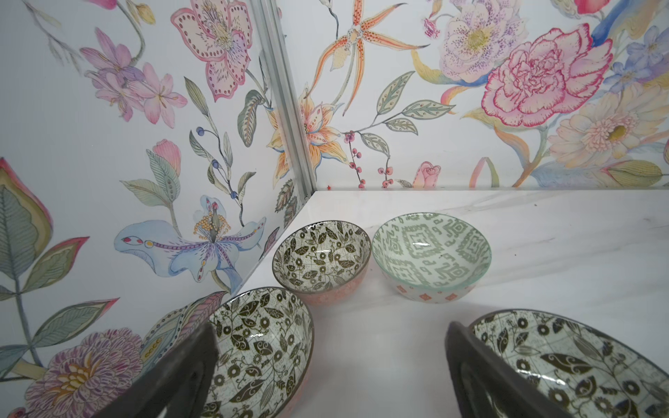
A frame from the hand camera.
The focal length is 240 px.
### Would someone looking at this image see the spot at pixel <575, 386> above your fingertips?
no

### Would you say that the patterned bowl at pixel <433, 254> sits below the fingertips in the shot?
no

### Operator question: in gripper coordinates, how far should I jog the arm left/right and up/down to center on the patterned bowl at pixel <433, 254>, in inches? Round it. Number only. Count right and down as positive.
[+5, +4]

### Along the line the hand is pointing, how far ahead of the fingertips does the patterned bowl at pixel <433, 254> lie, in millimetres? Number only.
174

